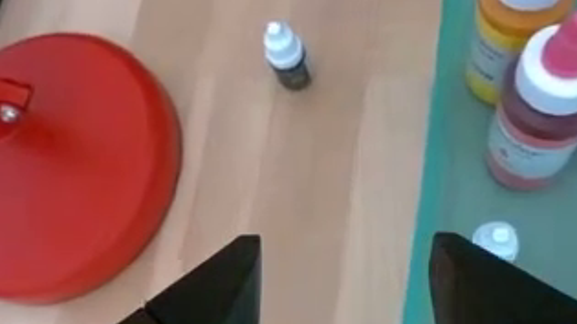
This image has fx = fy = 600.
The real-world distance between point (x=469, y=196) and the tiny white-capped bottle at (x=284, y=54) is approximately 11 cm.
Judging by eye, the tiny white-capped bottle at (x=284, y=54) is 29 cm from the camera.
From the viewpoint of this photo, point (x=193, y=301) is 7 cm away.
Depth comparison of point (x=334, y=129) and point (x=119, y=21): the farther is point (x=119, y=21).
Straight-line distance, point (x=33, y=132) to point (x=334, y=129): 16 cm.
The camera sees point (x=229, y=200) at a depth of 30 cm.
Between point (x=33, y=132) and point (x=513, y=275), the object deeper in the scene is point (x=33, y=132).
Relative to the camera, point (x=469, y=196) sits at a depth of 28 cm.
